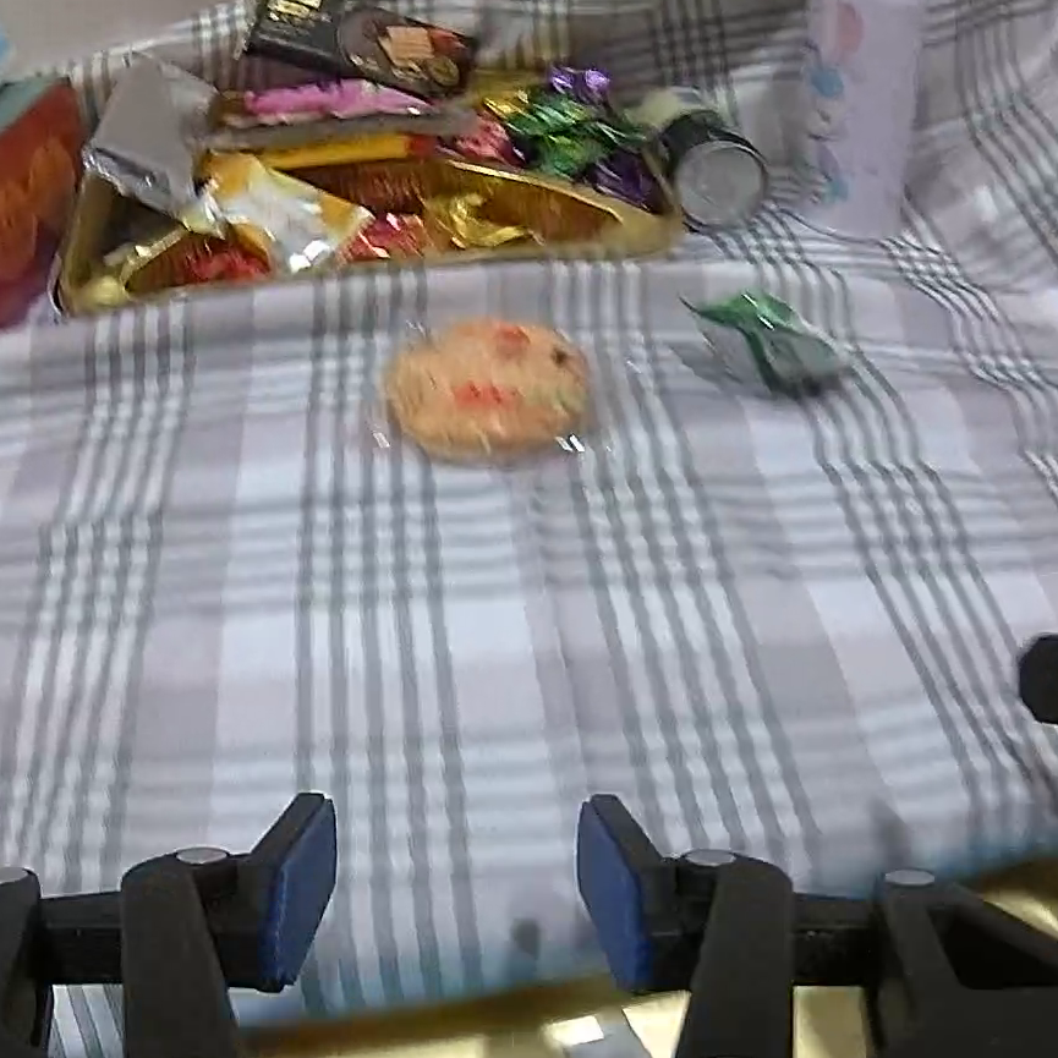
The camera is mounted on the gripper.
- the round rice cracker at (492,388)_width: 8 centimetres.
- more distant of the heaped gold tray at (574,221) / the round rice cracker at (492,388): The heaped gold tray.
